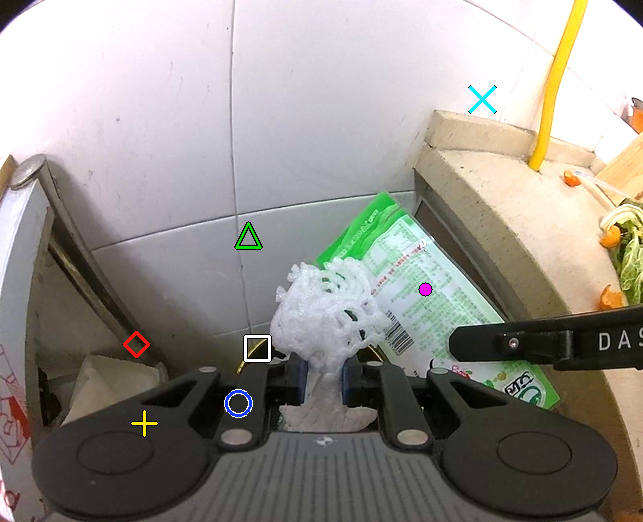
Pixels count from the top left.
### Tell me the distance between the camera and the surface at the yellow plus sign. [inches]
2.1 in.

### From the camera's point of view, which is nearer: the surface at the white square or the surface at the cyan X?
The surface at the cyan X.

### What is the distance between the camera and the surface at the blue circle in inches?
2.7 in.

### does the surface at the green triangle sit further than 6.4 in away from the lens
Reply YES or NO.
YES.

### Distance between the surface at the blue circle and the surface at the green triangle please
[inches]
10.3 in.

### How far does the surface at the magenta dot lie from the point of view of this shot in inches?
5.9 in.

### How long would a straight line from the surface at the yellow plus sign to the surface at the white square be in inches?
14.0 in.

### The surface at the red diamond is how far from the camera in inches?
13.5 in.

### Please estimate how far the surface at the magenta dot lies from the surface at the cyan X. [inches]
10.4 in.

